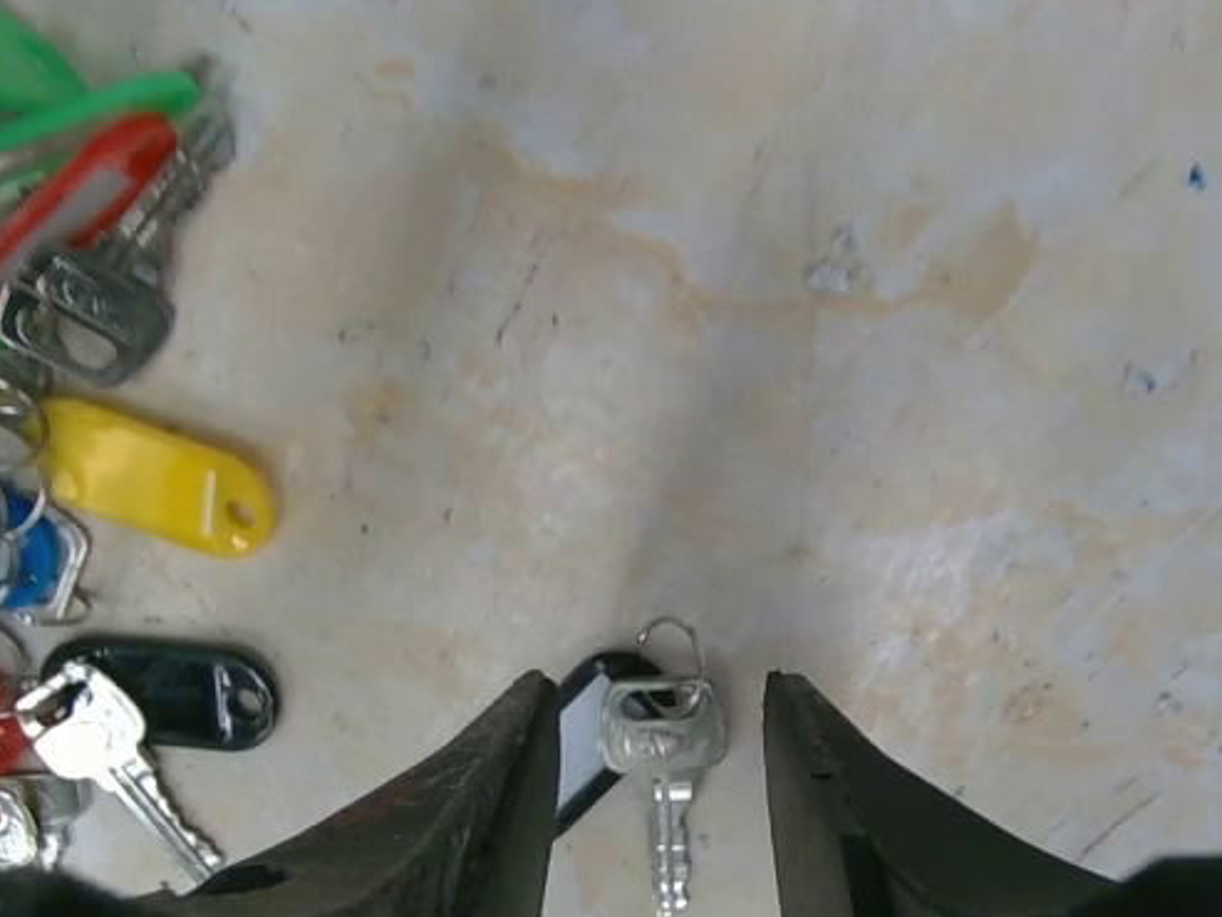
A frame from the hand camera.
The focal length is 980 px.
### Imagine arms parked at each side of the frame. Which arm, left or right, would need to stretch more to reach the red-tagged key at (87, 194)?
right

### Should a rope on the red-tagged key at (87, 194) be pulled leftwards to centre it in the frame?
no

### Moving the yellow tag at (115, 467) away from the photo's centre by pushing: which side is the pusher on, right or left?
right

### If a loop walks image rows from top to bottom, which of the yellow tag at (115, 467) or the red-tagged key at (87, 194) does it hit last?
the yellow tag

